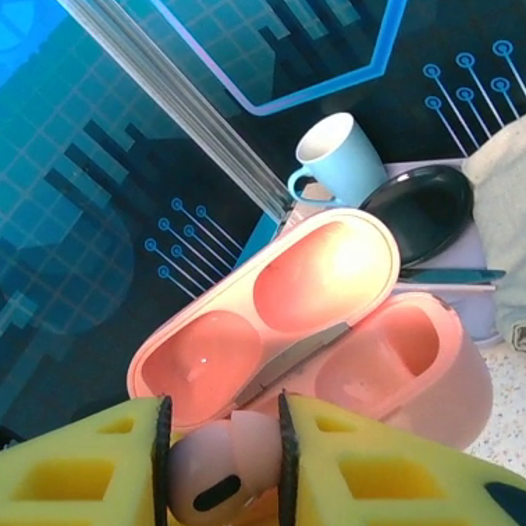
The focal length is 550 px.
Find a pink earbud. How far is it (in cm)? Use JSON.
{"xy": [224, 462], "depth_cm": 7.8}
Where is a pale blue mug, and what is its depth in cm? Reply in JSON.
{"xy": [336, 155], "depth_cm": 64.2}
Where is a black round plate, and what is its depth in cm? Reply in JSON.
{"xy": [426, 203], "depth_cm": 61.1}
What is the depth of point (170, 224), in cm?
78.9
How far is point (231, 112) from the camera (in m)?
0.80
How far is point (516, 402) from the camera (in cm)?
41.6
